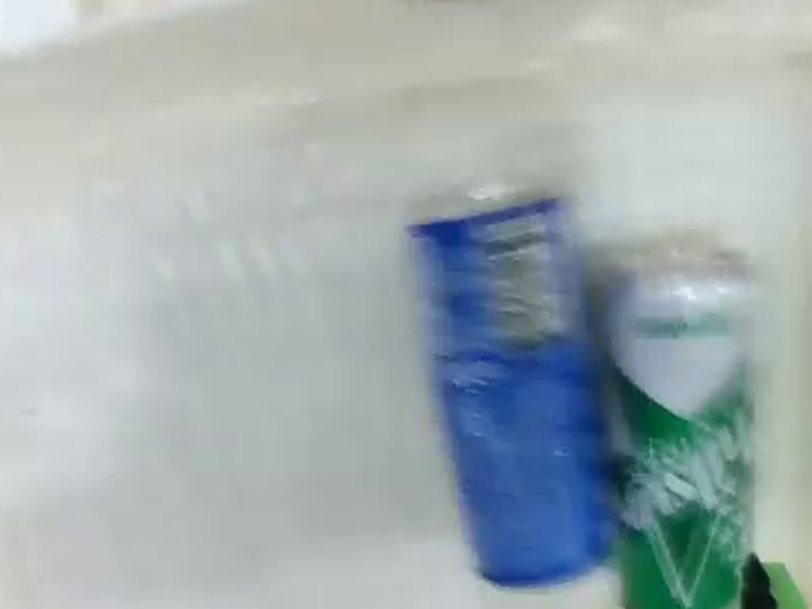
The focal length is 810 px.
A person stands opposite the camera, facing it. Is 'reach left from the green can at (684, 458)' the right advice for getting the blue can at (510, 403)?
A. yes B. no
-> B
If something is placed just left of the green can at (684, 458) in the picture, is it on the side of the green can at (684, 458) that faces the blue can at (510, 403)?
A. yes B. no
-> A
